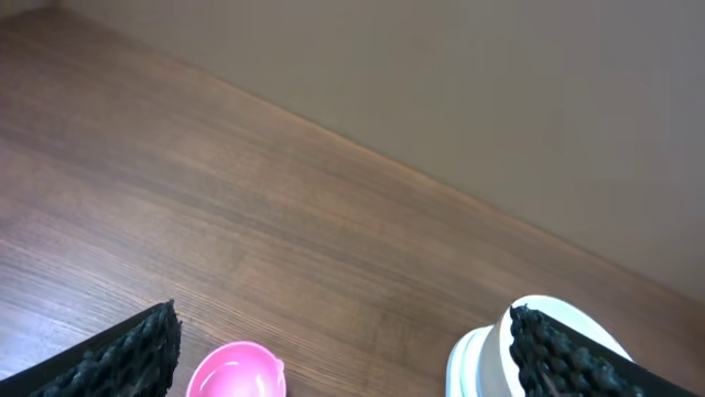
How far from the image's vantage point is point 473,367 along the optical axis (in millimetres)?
344

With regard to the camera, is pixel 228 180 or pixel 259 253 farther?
pixel 228 180

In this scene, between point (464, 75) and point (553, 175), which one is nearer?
point (464, 75)

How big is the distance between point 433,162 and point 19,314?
0.526 meters

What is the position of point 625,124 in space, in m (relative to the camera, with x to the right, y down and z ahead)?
(0.367, -0.102, 0.478)

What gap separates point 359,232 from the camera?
467mm

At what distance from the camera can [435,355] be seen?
0.386m

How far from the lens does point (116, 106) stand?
461 mm

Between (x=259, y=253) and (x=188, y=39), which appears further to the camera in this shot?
(x=188, y=39)

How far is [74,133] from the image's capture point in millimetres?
409

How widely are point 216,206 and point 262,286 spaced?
4.46 inches

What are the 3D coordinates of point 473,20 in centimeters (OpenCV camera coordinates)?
(15.0, -22.4, 44.3)

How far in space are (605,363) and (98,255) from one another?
39.0 centimetres

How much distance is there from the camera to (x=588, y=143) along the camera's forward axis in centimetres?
50.6

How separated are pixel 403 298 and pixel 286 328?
14.4 cm

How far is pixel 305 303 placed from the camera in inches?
14.70

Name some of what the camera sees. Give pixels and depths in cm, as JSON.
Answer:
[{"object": "bowl", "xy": [498, 347], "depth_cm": 29.8}]

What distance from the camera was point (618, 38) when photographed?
417 mm
